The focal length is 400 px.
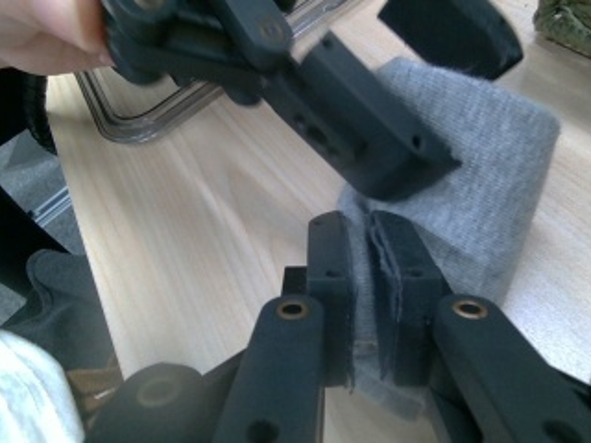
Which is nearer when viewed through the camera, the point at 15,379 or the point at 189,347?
the point at 189,347

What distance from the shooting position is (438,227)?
84 millimetres

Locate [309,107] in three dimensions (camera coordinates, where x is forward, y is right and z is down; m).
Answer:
(0.085, 0.003, -0.024)

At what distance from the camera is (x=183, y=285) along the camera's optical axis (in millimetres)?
153

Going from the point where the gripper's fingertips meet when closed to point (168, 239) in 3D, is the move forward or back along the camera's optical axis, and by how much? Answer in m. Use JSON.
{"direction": "forward", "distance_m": 0.055}

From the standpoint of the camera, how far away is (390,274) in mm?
74

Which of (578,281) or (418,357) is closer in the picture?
(418,357)

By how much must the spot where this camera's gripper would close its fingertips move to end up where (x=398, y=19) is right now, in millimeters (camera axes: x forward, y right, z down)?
(1, 13, -64)

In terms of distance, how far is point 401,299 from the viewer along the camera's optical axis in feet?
0.225

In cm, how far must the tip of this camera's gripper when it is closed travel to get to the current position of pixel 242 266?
5.1

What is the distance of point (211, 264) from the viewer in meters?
0.152

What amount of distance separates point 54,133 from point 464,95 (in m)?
0.233

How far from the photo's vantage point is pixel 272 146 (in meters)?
0.171

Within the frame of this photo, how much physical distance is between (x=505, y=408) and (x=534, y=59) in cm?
14.6

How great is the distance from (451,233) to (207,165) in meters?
0.123

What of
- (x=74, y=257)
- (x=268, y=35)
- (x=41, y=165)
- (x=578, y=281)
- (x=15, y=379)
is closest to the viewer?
(x=268, y=35)

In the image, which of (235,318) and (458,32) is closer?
(458,32)

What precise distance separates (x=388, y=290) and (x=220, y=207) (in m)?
0.104

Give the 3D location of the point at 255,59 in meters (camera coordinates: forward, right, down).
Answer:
(0.071, -0.007, -0.028)

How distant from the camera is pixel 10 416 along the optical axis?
189 millimetres

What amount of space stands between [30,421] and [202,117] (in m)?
0.160

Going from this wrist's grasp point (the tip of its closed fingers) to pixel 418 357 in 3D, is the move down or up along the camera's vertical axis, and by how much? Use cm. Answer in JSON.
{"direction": "down", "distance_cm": 1.8}

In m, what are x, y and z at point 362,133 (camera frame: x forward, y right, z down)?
(0.082, 0.014, -0.018)

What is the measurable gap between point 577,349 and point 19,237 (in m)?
0.442

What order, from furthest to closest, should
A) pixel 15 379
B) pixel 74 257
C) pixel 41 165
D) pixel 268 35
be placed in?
pixel 41 165 → pixel 74 257 → pixel 15 379 → pixel 268 35

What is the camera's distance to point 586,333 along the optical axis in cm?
9.9

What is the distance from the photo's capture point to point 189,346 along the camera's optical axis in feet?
0.457
